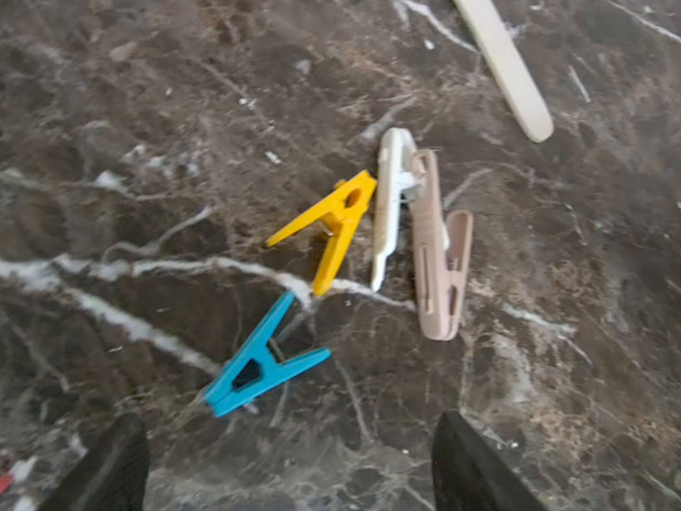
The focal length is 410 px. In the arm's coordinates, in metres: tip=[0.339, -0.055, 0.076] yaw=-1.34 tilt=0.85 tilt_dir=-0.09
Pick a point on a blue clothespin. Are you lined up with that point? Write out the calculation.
Blue clothespin: pixel (264, 366)
Spot straight below the gripper: (233, 405)
Offset right in the image ≈ 0.011 m
Offset up in the image ≈ 0.013 m
Image right, in the arm's axes = (cos(yaw), sin(yaw)) = (cos(-1.34), sin(-1.34)) = (0.229, -0.973)
Image up, in the arm's axes = (-sin(yaw), cos(yaw)) = (0.973, 0.229)
Move = offset right * image right + offset up * image up = 0.011 * (0.229, -0.973) + 0.013 * (0.973, 0.229) = (0.015, -0.008) m
Goal = tip + move = (0.339, -0.055) + (0.015, -0.008) = (0.354, -0.063) m
Length of the move = sqrt(0.015^2 + (-0.008)^2) = 0.017 m
Lined up (within 0.02 m)? 0.017 < 0.02, so yes
